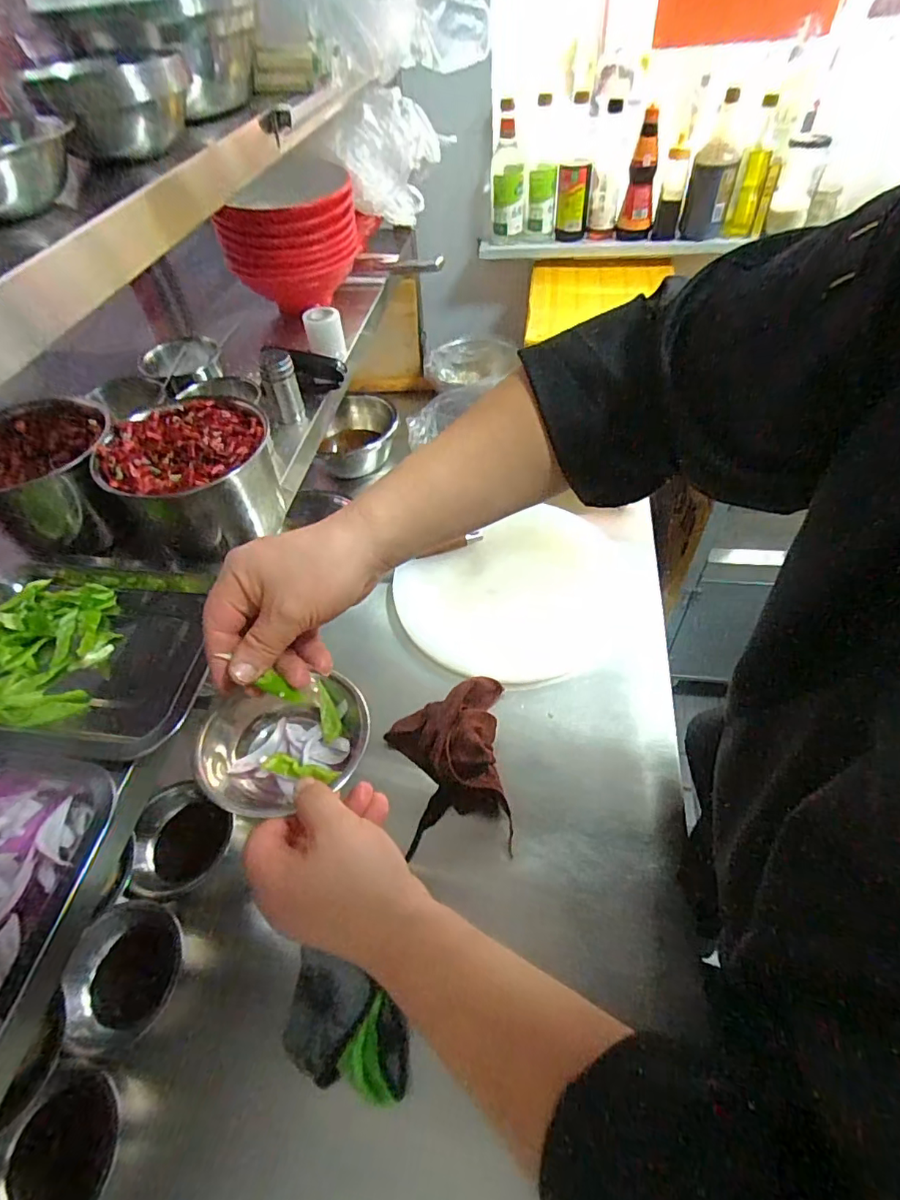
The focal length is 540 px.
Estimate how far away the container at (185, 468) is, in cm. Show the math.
Endpoints: (93, 479), (279, 479)
Real span ≈ 18.6 cm
Apparent span = 279 − 93 = 186 px
Depth = focal length × real span ÷ apparent span = 540 × 18.6 ÷ 186 = 54.0 cm
